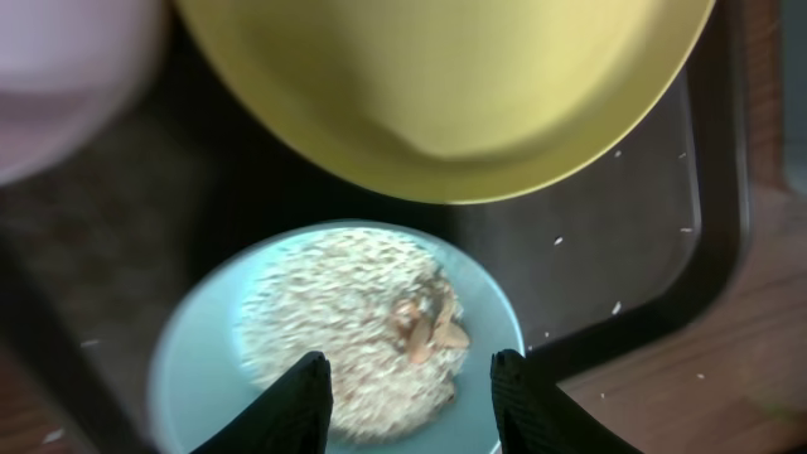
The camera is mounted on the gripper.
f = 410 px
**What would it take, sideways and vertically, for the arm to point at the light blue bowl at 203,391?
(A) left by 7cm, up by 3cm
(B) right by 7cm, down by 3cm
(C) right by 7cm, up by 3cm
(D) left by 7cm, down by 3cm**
D

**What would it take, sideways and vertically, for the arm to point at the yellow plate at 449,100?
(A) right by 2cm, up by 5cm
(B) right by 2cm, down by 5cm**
A

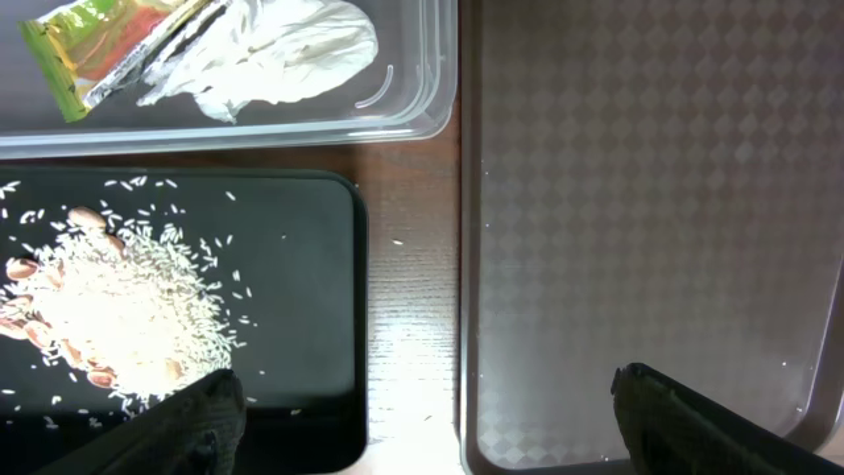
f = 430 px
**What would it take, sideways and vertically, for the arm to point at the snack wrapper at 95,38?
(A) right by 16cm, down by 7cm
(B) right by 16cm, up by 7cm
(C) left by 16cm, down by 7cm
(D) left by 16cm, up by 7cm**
D

